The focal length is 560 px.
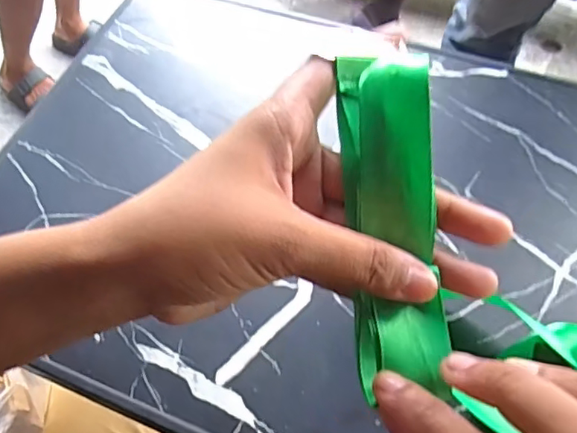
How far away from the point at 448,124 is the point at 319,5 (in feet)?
4.621

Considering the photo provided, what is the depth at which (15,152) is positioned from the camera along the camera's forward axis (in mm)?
406

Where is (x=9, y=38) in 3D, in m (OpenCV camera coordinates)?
(-0.618, -0.395, 1.130)

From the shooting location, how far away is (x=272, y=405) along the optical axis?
1.114ft

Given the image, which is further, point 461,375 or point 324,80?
point 324,80

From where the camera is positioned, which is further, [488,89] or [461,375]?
[488,89]

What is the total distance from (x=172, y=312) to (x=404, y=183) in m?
0.099

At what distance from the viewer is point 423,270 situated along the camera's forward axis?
21.8 centimetres

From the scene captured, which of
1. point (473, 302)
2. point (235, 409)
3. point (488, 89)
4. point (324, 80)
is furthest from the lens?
point (488, 89)

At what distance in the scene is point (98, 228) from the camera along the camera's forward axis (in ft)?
0.609

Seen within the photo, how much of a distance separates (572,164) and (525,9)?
706mm

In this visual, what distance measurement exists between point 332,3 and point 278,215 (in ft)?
5.646

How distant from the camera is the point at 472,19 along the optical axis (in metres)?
1.112

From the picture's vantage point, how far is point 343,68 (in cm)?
23.8

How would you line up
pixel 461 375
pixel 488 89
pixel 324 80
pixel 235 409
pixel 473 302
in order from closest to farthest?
pixel 461 375 → pixel 324 80 → pixel 235 409 → pixel 473 302 → pixel 488 89

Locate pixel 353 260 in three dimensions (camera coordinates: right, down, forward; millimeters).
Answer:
(20, 15, 201)

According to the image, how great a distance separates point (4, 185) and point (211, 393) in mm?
219

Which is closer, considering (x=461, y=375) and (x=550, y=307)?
(x=461, y=375)

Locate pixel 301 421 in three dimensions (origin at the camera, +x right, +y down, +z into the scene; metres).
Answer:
(0.004, 0.117, 0.336)

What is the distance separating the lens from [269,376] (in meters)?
0.349

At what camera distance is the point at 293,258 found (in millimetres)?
192

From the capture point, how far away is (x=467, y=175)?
46.3 cm

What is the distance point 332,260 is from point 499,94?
0.375 meters
